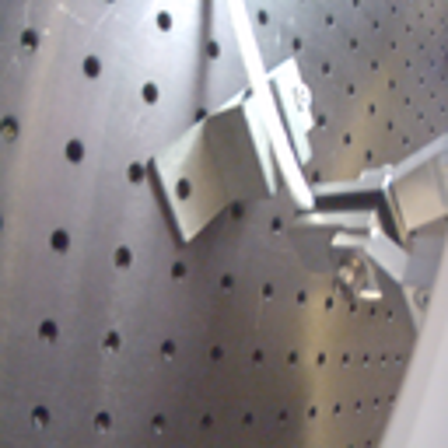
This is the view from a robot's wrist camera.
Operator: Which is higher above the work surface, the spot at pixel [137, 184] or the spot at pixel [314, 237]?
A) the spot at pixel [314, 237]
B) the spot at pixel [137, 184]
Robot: A) the spot at pixel [314, 237]
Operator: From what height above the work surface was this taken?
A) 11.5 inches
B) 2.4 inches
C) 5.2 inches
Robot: C) 5.2 inches
